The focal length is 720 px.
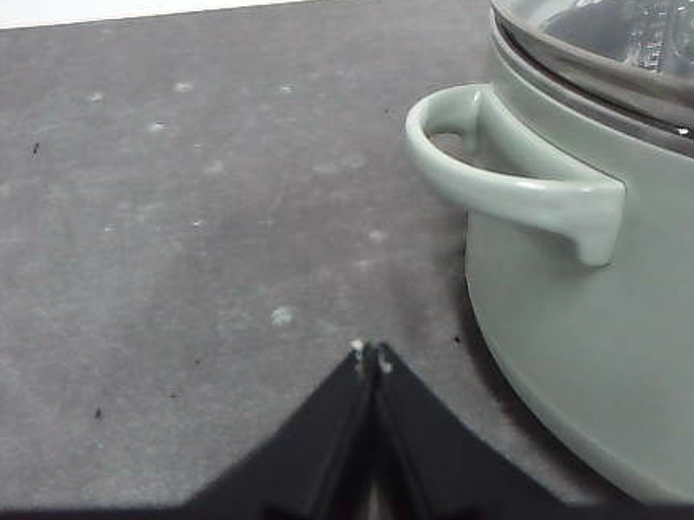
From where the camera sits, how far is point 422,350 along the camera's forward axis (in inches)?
12.10

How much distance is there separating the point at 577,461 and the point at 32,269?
276mm

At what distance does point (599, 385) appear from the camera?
0.208 metres

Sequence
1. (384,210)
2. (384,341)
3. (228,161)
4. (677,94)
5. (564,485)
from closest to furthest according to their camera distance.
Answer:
(677,94) → (564,485) → (384,341) → (384,210) → (228,161)

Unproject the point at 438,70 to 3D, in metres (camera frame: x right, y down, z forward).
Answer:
(0.071, -0.147, 0.551)

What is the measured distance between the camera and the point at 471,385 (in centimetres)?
28.9

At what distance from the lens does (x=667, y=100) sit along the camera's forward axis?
159 mm

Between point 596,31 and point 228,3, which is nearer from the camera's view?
point 596,31

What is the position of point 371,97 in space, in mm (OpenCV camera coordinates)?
(18, -119, 521)

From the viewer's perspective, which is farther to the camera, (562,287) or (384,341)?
(384,341)

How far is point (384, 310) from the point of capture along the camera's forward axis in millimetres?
329

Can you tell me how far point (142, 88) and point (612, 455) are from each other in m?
0.464

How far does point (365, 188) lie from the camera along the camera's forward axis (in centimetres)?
41.8

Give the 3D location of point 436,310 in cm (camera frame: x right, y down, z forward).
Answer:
(4.1, 2.3, 32.6)

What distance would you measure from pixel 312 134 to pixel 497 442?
0.892ft

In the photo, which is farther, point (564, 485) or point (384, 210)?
point (384, 210)

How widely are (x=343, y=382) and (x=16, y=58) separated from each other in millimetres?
630

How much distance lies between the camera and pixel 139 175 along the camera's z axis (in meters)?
0.449

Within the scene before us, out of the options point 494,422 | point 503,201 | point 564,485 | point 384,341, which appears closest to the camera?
point 503,201

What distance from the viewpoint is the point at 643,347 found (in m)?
0.189

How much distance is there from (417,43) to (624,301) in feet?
1.507

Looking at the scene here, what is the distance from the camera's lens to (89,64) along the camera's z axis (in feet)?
2.006

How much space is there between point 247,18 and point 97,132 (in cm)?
24.8
